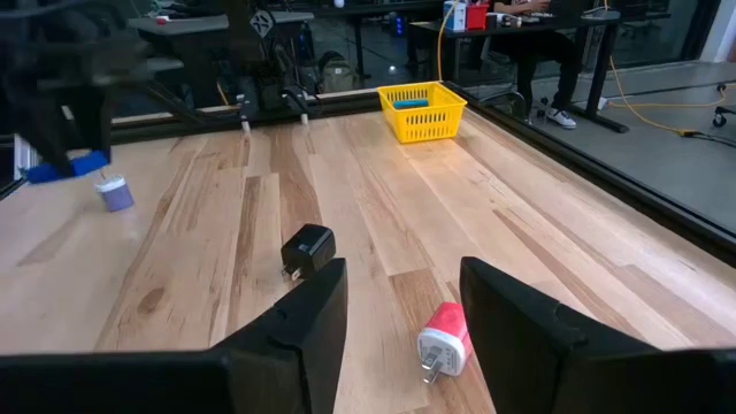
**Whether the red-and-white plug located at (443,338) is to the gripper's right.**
Yes

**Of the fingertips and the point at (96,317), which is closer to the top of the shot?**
The fingertips are closer to the top edge than the point at (96,317).

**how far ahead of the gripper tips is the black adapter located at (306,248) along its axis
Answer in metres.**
0.183m along the approach axis.

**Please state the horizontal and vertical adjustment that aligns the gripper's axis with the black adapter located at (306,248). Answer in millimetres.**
Go 67mm left and 86mm down.

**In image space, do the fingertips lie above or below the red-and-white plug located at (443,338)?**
In the 2D image, the fingertips are above the red-and-white plug located at (443,338).

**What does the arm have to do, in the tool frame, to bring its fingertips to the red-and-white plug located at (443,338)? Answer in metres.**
Move 0.031m right, 0.095m down and 0.084m forward.

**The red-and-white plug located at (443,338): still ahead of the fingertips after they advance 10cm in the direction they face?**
No

